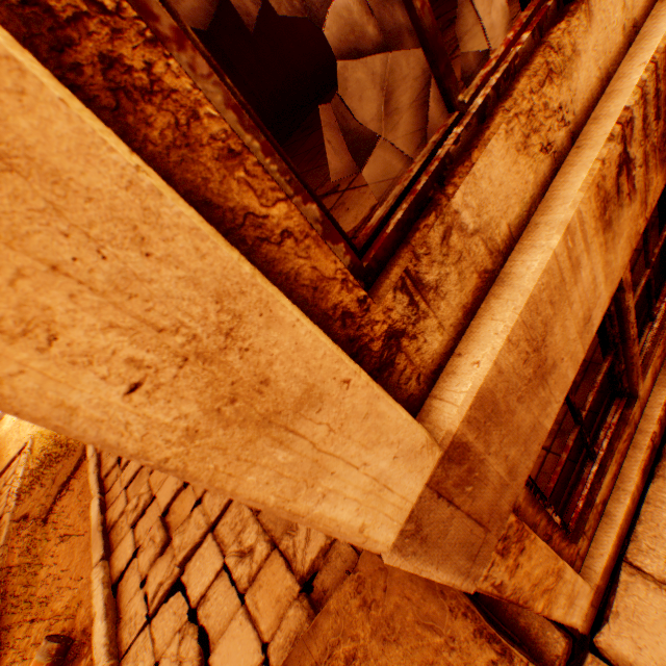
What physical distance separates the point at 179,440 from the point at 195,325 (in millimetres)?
174

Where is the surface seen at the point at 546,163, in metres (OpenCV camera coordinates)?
(0.78, -0.62, 1.22)

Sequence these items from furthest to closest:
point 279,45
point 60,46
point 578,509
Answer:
point 279,45, point 578,509, point 60,46

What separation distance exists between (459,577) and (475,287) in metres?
0.99

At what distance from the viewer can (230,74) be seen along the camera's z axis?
770 cm

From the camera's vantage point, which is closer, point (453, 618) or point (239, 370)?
point (239, 370)

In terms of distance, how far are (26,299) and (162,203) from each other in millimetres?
184

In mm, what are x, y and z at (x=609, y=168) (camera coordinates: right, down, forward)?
(1044, -623, 1259)

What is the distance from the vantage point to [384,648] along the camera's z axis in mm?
3197

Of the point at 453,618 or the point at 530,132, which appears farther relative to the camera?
the point at 453,618

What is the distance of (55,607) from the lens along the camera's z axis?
843cm

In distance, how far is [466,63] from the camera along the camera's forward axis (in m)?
2.74

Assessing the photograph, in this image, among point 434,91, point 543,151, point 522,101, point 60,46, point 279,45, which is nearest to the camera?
point 60,46

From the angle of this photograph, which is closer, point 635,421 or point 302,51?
point 635,421

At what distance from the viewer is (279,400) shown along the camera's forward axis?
582 millimetres

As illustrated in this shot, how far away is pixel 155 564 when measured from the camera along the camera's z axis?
6543 mm

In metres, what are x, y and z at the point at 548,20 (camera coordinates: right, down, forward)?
(0.75, -1.09, 1.16)

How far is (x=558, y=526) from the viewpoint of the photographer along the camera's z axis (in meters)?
2.18

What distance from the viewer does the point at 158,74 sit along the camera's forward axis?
19.4 inches

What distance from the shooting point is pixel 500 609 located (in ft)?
10.6

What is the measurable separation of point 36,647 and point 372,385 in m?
12.4

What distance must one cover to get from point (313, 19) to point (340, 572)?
11554mm

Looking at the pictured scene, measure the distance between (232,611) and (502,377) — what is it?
5.96m
